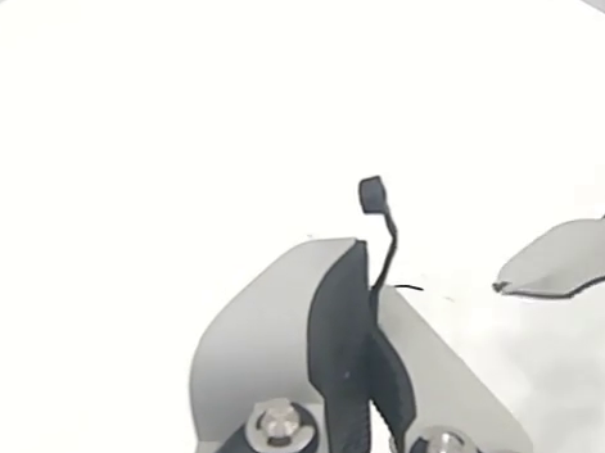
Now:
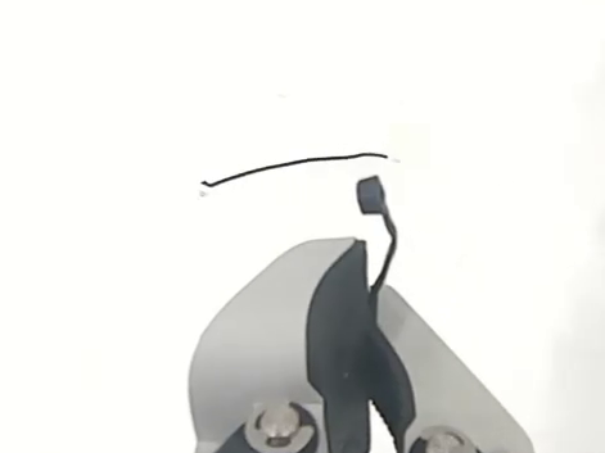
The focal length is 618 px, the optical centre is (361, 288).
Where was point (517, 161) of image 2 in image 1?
[560, 348]
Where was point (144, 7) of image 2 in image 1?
[290, 116]
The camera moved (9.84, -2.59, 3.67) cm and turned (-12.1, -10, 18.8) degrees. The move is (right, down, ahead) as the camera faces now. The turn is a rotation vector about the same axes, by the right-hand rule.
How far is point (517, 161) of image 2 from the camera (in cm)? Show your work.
In image 1: (560, 348)
Lens distortion: small
Without the rotation = (560, 348) rotated by (12.1, 10, -18.8) degrees = (677, 126)
Disparity in x = 677 - 517 = 160 px
Pixels from centre = 677 - 361 = 316 px
Depth = (focal length × move right - pixels from centre × move ahead) / disparity = (618 × 9.84 - 316 × 3.67) / 160 = (6081.12 - 1159.72) / 160 = 4921.4 / 160 = 30.8 cm
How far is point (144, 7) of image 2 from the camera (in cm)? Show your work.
In image 1: (290, 116)
Lens distortion: too large to triangulate
Depth ≈ 35.1 cm
